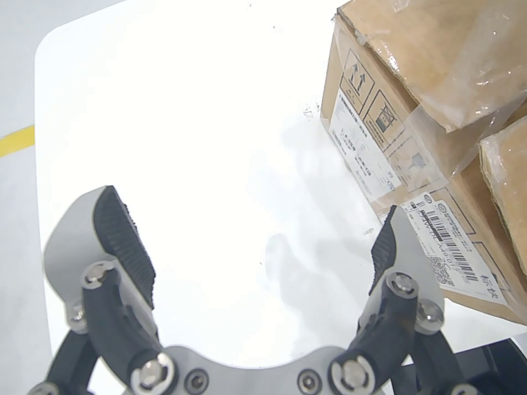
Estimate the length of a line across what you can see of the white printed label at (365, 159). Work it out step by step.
True span ≈ 9.9 cm
Edge pixels: (334, 108), (386, 193)
Span in pixels = sqrt((386 - 334)^2 + (193 - 108)^2) = 100 px
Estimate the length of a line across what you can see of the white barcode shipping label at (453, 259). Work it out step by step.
True span ≈ 9.0 cm
Edge pixels: (417, 197), (477, 298)
Span in pixels = sqrt((477 - 417)^2 + (298 - 197)^2) = 117 px
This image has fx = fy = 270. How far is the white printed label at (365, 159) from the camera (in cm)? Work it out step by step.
Distance from the camera = focal length * true span / span in pixels = 270 * 9.9 / 100 = 26.7 cm
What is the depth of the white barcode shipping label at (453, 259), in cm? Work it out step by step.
Distance from the camera = focal length * true span / span in pixels = 270 * 9.0 / 117 = 20.8 cm
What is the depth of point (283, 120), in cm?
34.6
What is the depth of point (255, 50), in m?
0.369
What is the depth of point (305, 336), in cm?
29.8
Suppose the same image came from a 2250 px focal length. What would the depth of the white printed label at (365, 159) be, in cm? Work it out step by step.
Distance from the camera = focal length * true span / span in pixels = 2250 * 9.9 / 100 = 222.8 cm
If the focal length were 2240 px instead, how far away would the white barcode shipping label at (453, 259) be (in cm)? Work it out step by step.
Distance from the camera = focal length * true span / span in pixels = 2240 * 9.0 / 117 = 172.3 cm
